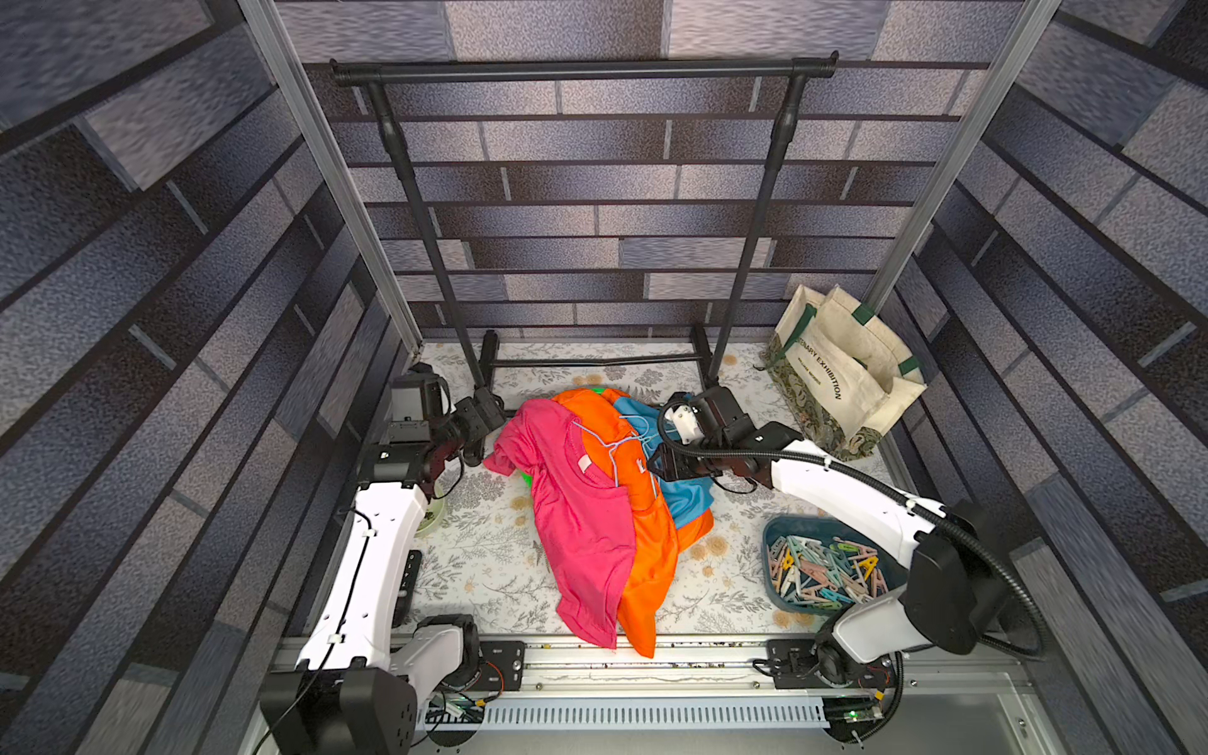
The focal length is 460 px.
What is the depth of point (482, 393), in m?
0.709
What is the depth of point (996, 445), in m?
0.799
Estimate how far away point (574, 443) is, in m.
0.913
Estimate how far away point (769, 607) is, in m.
0.818
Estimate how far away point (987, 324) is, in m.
0.816
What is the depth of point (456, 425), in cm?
66.7
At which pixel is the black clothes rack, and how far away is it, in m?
(704, 362), 1.151 m
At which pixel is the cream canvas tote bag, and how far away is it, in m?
(838, 372), 0.926 m
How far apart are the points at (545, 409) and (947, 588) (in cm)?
71.5
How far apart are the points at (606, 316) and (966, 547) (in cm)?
93.5
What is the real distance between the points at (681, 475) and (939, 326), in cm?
65.7
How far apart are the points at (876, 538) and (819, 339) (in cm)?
53.5
